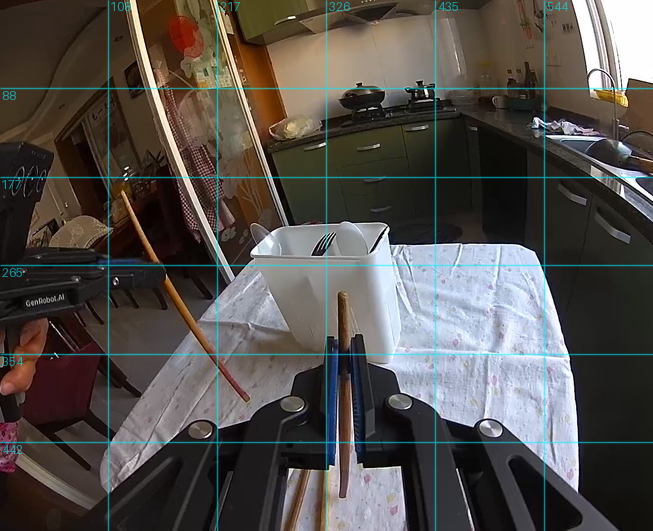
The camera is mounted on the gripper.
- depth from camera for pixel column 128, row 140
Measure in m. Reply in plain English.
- 2.55 m.
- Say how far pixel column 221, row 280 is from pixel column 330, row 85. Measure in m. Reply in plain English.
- Roughly 1.74 m in a straight line.
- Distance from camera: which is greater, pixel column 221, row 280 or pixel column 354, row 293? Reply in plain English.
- Pixel column 221, row 280 is more distant.
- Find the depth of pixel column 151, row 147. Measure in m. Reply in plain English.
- It's 2.48 m away.
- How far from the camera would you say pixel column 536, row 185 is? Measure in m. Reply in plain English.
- Somewhere near 0.76 m.
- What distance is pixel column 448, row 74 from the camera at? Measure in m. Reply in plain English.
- 1.76 m, roughly.
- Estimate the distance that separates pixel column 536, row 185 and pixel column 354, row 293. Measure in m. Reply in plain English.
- approx 0.87 m
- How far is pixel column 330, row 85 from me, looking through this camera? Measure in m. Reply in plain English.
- 1.99 m from the camera.
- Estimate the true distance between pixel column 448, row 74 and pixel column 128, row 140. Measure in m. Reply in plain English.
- Looks like 3.27 m.
